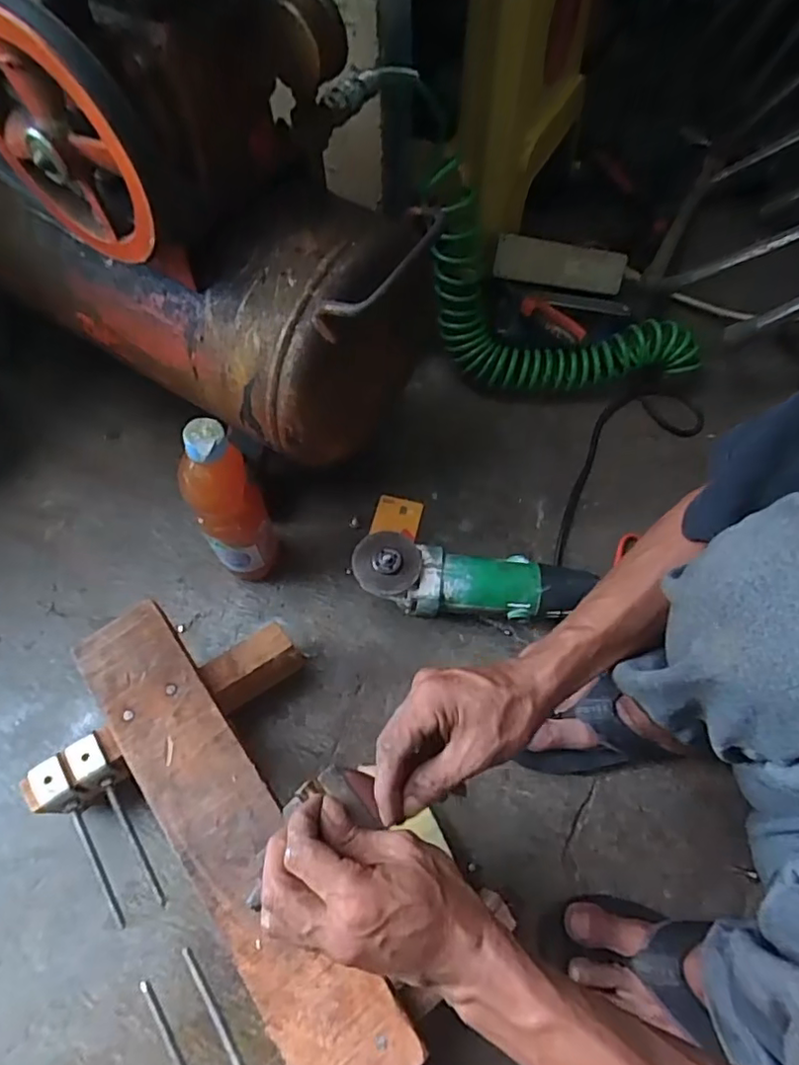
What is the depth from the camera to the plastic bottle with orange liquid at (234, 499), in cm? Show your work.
Opposite edges: (189, 421), (264, 579)
True size across the view ≈ 17.2 cm
Size in the image = √((264 - 189)² + (579 - 421)²) = 175 px
Focal length ≈ 580 px
Distance = focal length · true size / size in the image = 580 · 17.2 / 175 = 57.0 cm
